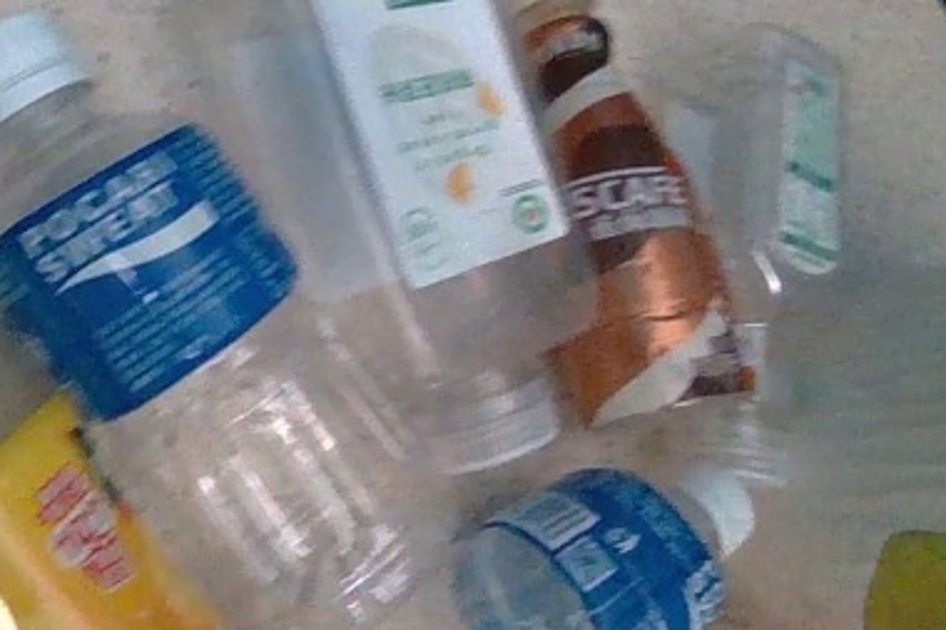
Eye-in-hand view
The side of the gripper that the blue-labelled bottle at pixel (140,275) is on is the left.
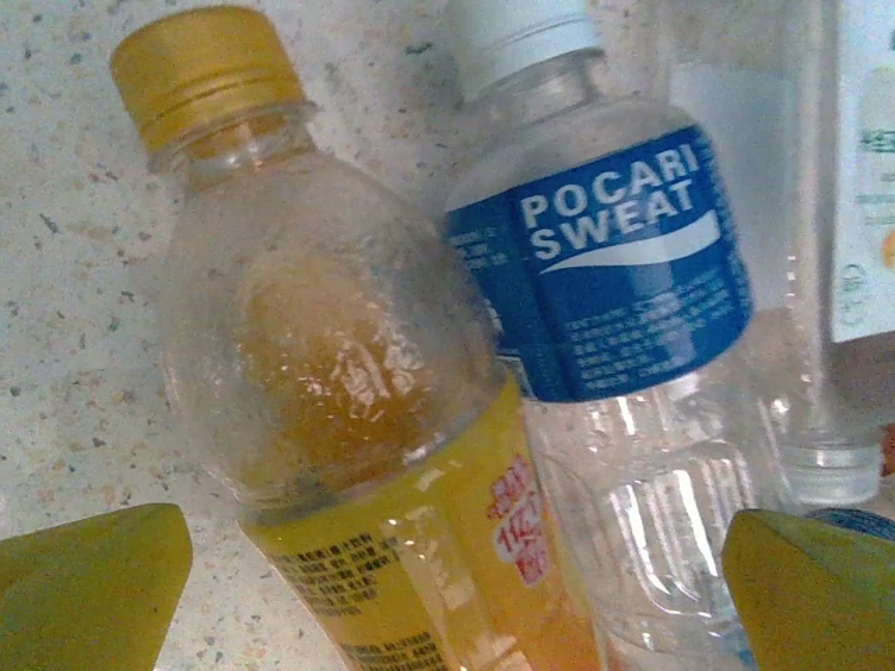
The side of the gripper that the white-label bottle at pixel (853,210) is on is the right.
